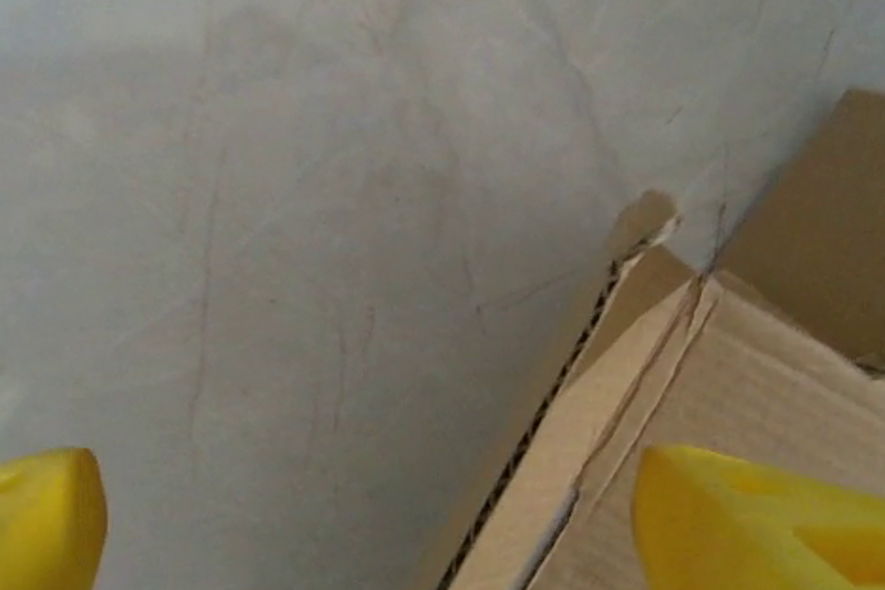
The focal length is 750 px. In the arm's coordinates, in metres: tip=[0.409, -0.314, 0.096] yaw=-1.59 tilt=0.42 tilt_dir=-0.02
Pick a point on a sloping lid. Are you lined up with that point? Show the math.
Sloping lid: pixel (857, 244)
Where the gripper would land: (366, 357)
Error right in the image ≈ 0.087 m
Error up in the image ≈ 0.026 m
Image right, in the arm's axes = (cos(yaw), sin(yaw)) = (cos(-1.59), sin(-1.59)) = (-0.019, -1.000)
Image up, in the arm's axes = (-sin(yaw), cos(yaw)) = (1.000, -0.019)
Move = error right * image right + error up * image up = 0.087 * (-0.019, -1.000) + 0.026 * (1.000, -0.019) = (0.024, -0.087) m
Target = tip + move = (0.409, -0.314) + (0.024, -0.087) = (0.433, -0.401) m
Length of the move = sqrt(0.024^2 + (-0.087)^2) = 0.090 m
Lined up (within 0.02 m)? 0.090 >= 0.02, so no
